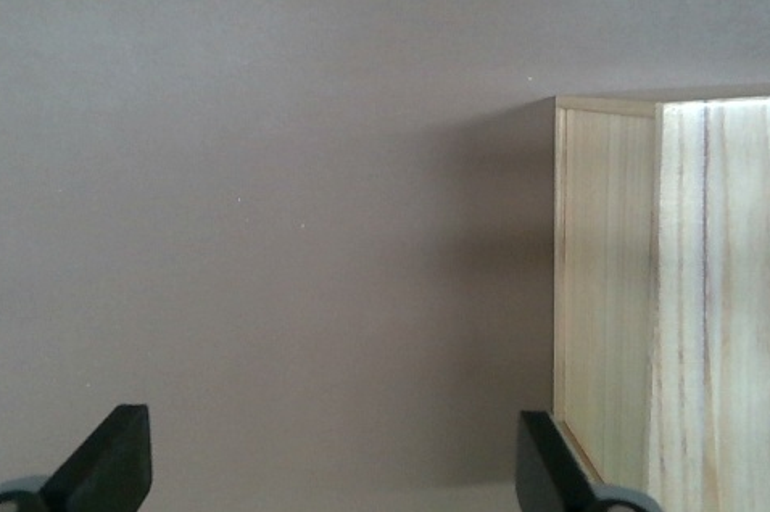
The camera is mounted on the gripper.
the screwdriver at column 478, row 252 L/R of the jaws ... Not in this picture.
can see the box ... Yes.
